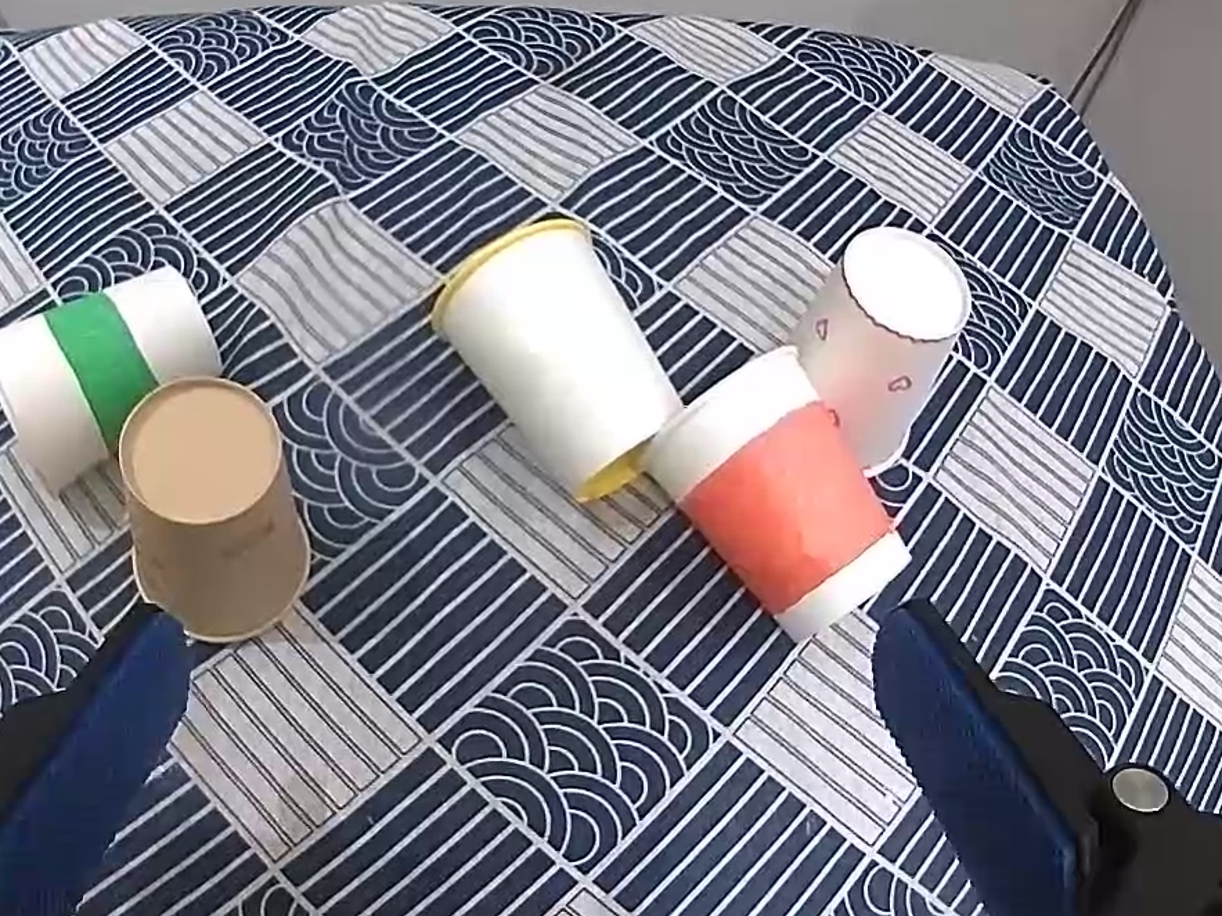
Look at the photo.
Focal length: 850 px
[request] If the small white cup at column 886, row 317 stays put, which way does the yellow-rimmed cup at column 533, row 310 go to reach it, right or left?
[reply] Right.
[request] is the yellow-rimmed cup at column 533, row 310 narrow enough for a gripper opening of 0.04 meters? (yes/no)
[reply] No.
